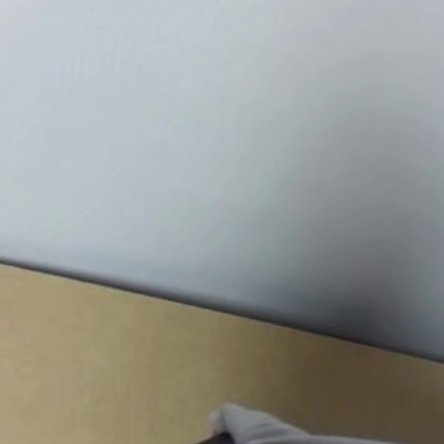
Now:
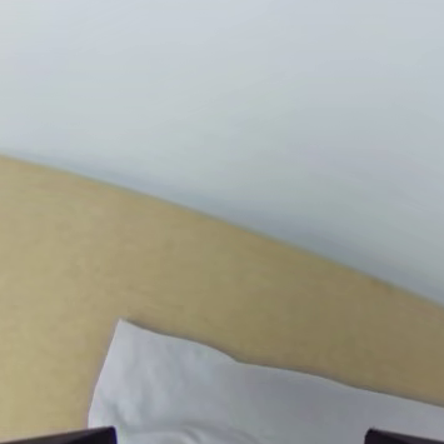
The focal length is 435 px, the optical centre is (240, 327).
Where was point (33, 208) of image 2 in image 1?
out of view
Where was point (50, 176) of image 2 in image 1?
[9, 285]
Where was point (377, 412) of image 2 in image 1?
out of view
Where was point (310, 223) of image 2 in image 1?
out of view
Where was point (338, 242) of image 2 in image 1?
out of view
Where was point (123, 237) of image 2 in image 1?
[152, 415]
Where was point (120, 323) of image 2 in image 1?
out of view
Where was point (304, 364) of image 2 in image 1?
out of view
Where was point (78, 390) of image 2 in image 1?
out of view
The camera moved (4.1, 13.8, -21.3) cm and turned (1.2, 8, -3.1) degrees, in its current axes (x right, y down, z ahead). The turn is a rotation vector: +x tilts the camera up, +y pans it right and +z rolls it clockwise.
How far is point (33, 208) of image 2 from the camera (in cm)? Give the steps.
Match in image 1: out of view, so can't triangulate
Estimated depth ≈ 39.1 cm
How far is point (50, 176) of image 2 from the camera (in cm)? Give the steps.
Match in image 1: (9, 285)
Lens distortion: too large to triangulate
Estimated depth ≈ 42.6 cm
